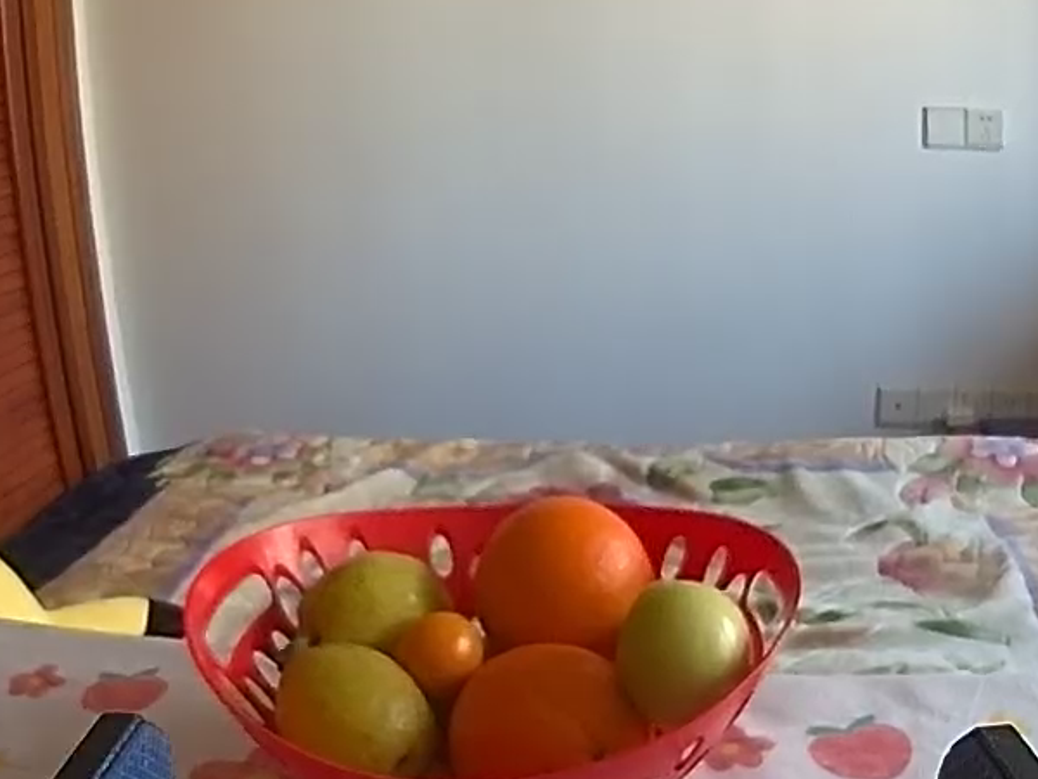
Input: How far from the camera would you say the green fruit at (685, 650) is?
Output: 14.6 in or so.
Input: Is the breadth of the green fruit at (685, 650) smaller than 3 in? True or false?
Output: true
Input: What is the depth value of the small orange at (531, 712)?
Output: Estimated at 14.9 in.
